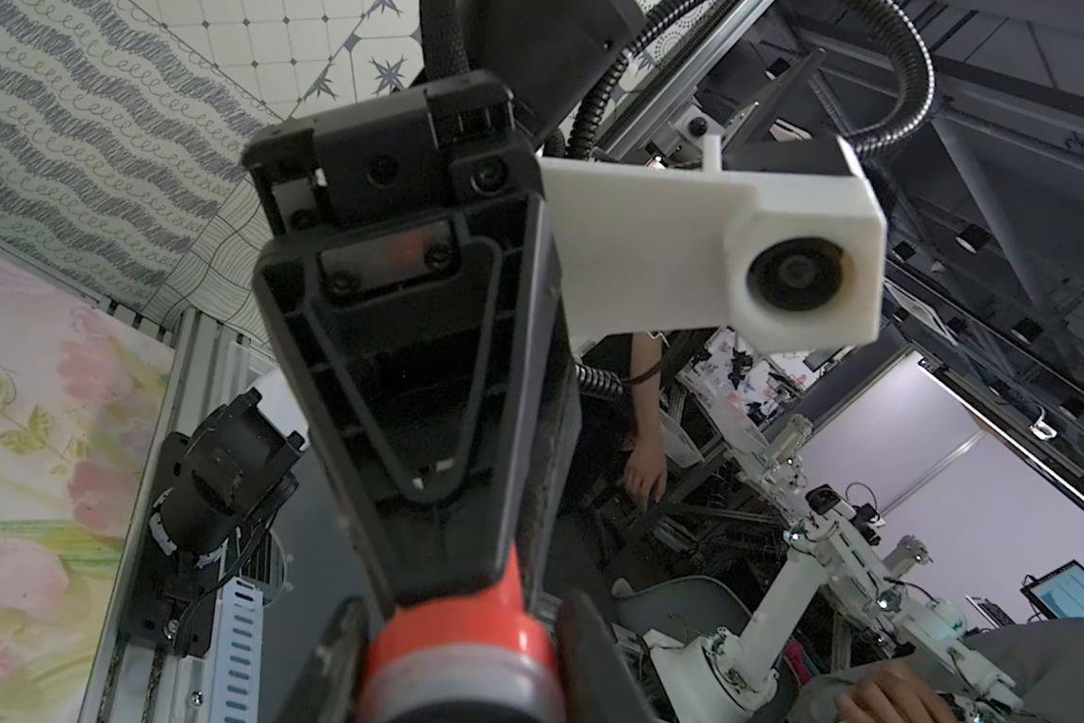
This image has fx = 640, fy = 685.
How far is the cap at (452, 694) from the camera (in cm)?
7.5
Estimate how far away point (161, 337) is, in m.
0.765
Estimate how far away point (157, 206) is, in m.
0.744
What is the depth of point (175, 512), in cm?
51.8
